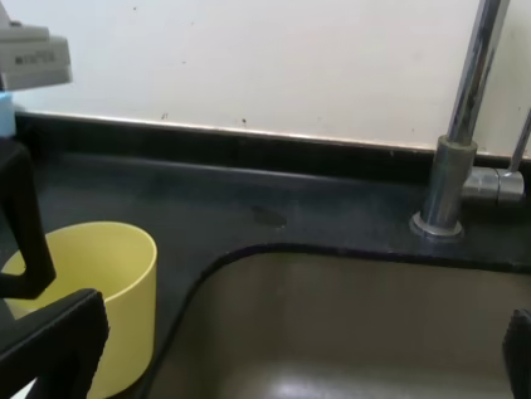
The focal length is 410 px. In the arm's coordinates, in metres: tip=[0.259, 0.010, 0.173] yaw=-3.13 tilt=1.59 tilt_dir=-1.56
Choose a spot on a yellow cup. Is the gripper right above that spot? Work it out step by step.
Yellow cup: pixel (128, 324)
Spot straight below the gripper: below the picture
Offset right in the picture: about -0.092 m
Offset up in the picture: about 0.086 m
Picture right, in the arm's axes = (cos(yaw), sin(yaw)) = (cos(-3.13), sin(-3.13)) = (-1.000, -0.012)
Picture up, in the arm's axes = (-sin(yaw), cos(yaw)) = (0.012, -1.000)
Move = offset right * picture right + offset up * picture up = -0.092 * (-1.000, -0.012) + 0.086 * (0.012, -1.000) = (0.093, -0.085) m
New position = tip + move = (0.259, 0.010) + (0.093, -0.085) = (0.352, -0.075) m
Length of the move = sqrt(0.093^2 + (-0.085)^2) = 0.126 m
Lined up (within 0.02 m)? 0.126 >= 0.02, so no
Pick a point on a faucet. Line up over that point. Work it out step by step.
Faucet: pixel (471, 111)
Spot straight below the gripper: below the picture
Offset right in the picture: about 0.146 m
Offset up in the picture: about 0.289 m
Picture right, in the arm's axes = (cos(yaw), sin(yaw)) = (cos(-3.13), sin(-3.13)) = (-1.000, -0.012)
Picture up, in the arm's axes = (-sin(yaw), cos(yaw)) = (0.012, -1.000)
Move = offset right * picture right + offset up * picture up = 0.146 * (-1.000, -0.012) + 0.289 * (0.012, -1.000) = (-0.143, -0.291) m
New position = tip + move = (0.259, 0.010) + (-0.143, -0.291) = (0.116, -0.281) m
Length of the move = sqrt((-0.143)^2 + (-0.291)^2) = 0.324 m
Lined up before moving (within 0.02 m)? 0.324 >= 0.02, so no
